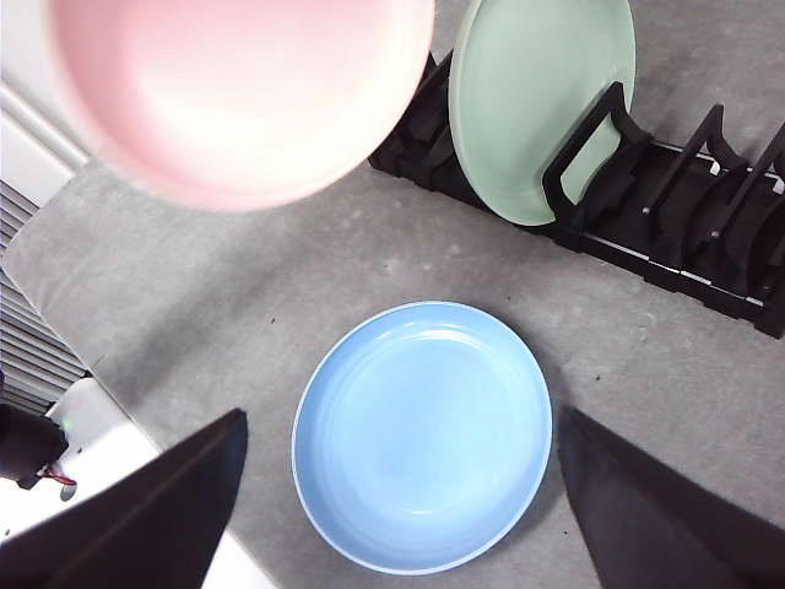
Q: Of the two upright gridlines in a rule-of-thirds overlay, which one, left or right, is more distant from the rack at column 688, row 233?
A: left
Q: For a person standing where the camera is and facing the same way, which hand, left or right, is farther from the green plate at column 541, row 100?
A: left
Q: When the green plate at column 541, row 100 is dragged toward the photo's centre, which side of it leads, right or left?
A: left
